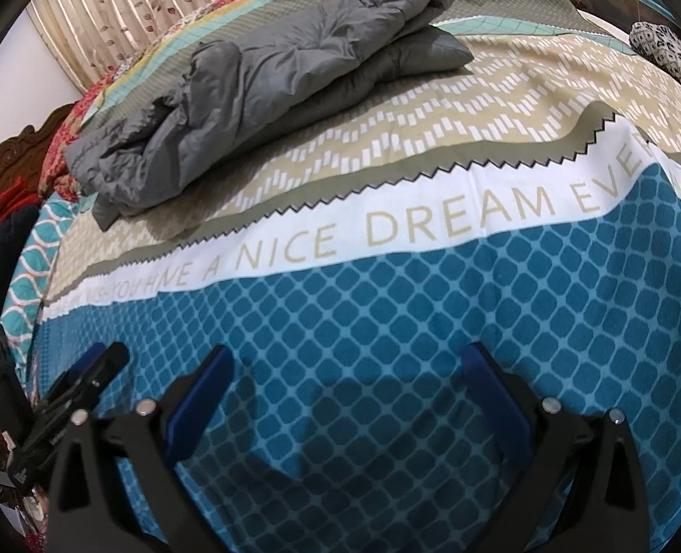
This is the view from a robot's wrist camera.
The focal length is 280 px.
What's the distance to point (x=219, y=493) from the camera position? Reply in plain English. 3.6 inches.
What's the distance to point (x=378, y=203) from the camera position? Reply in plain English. 5.5 inches.
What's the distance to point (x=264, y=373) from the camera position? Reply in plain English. 4.6 inches.
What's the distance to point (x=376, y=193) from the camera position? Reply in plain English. 5.6 inches.
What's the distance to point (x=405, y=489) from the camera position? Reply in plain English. 3.0 inches.
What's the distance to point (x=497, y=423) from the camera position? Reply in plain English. 2.7 inches.
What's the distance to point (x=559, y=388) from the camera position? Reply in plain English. Looks like 2.7 inches.
